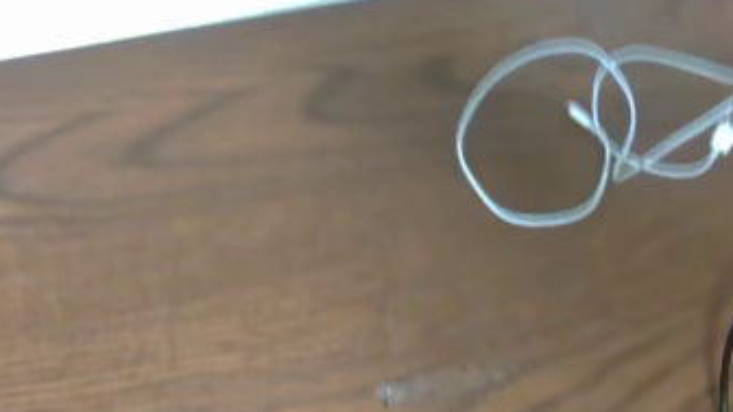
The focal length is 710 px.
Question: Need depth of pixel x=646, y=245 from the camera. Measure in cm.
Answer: 47.1 cm

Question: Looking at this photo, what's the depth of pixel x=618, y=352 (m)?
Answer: 0.443 m

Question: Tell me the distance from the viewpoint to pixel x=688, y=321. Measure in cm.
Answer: 44.8 cm

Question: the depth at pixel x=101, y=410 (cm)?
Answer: 45.2 cm

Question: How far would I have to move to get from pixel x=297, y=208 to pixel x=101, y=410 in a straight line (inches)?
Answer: 7.3 in

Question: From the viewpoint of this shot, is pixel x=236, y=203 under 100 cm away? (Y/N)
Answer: Y

